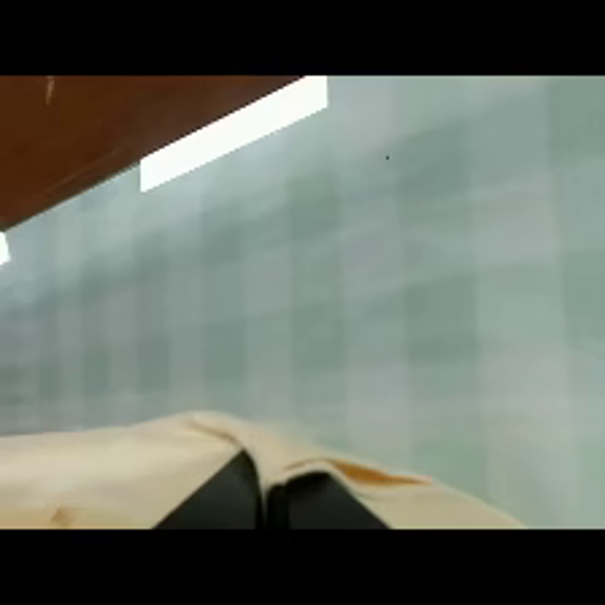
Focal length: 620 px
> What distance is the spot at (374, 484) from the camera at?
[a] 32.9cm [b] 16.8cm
[a]
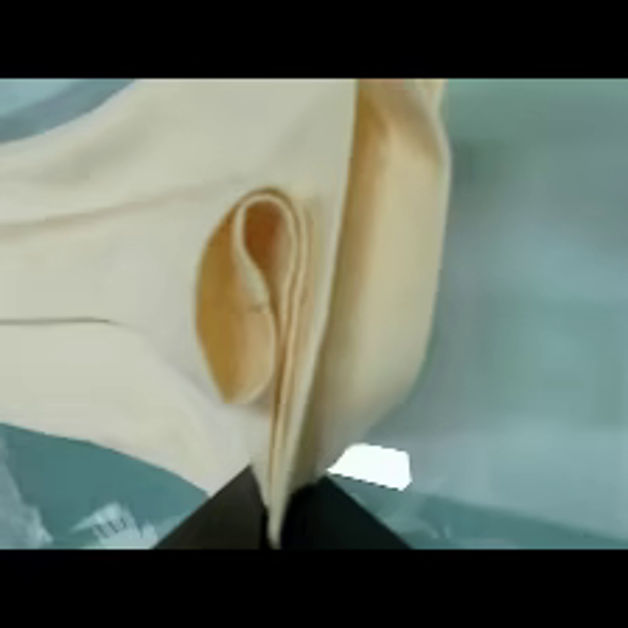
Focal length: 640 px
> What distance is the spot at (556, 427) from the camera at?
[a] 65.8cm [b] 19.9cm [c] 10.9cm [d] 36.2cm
[b]
